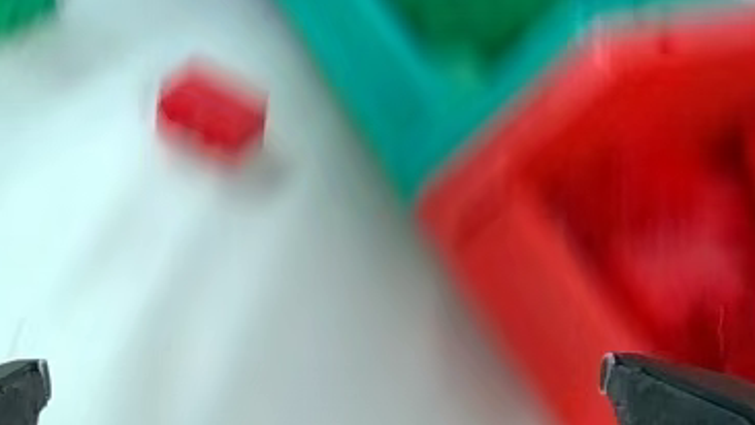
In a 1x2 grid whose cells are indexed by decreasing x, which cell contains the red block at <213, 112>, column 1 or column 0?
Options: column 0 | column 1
column 1
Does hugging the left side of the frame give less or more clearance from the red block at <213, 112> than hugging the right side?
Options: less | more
less
